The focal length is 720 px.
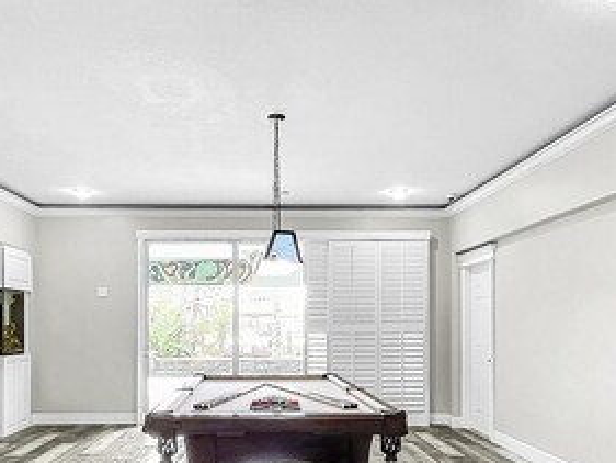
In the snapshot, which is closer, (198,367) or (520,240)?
(520,240)

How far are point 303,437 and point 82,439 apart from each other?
13.9 ft

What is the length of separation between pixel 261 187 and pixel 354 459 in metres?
4.04

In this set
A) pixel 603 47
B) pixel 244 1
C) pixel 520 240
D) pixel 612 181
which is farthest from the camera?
pixel 520 240

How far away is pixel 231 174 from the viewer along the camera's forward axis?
6641mm

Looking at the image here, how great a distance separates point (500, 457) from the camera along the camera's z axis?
6458 millimetres

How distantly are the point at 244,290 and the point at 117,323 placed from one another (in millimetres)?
1557

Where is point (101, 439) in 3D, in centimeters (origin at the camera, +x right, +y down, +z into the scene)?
(-214, 216, 714)

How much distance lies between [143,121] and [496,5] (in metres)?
2.56

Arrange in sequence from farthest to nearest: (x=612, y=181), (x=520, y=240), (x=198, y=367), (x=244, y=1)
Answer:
(x=198, y=367), (x=520, y=240), (x=612, y=181), (x=244, y=1)

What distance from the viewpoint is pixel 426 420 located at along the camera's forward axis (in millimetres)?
8403

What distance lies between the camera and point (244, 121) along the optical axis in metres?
5.00

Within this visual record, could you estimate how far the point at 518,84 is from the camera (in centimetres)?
442

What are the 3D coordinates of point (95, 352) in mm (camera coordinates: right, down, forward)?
(-2534, 1445, 8302)

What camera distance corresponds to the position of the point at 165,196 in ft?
25.5

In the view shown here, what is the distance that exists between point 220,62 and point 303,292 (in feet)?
15.8

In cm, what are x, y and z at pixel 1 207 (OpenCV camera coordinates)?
(-321, -23, 739)

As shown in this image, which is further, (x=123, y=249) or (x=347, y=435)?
(x=123, y=249)

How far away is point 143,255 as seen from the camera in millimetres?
8364

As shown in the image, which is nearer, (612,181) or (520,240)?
(612,181)

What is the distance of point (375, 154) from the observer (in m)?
6.02

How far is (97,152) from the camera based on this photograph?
5.83 meters

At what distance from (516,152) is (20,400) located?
5.83 meters
